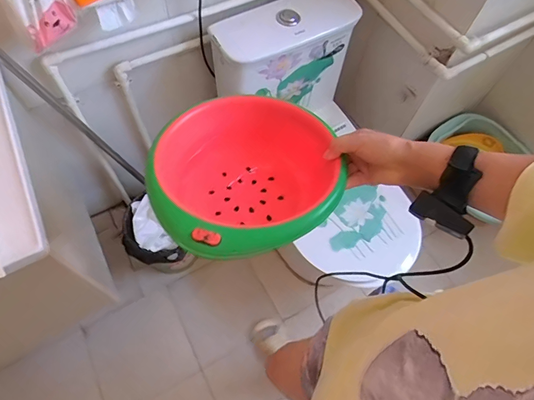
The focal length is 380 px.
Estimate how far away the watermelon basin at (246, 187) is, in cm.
57.3
